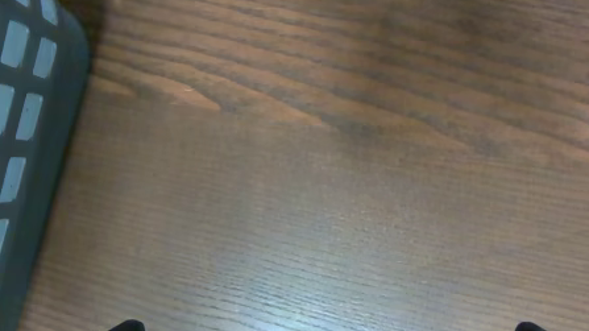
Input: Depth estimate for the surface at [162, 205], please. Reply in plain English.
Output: 29.1 cm from the camera.
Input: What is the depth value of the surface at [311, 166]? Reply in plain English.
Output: Close to 27.5 cm.
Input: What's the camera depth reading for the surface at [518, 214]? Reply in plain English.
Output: 25.0 cm from the camera.
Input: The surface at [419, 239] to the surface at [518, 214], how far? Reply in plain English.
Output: About 6.2 cm apart.
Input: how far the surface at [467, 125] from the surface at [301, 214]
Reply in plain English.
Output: Around 11.7 cm, point to point.
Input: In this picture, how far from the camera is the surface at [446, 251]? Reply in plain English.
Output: Roughly 25.6 cm.
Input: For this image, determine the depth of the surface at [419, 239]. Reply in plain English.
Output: Maybe 25.9 cm.
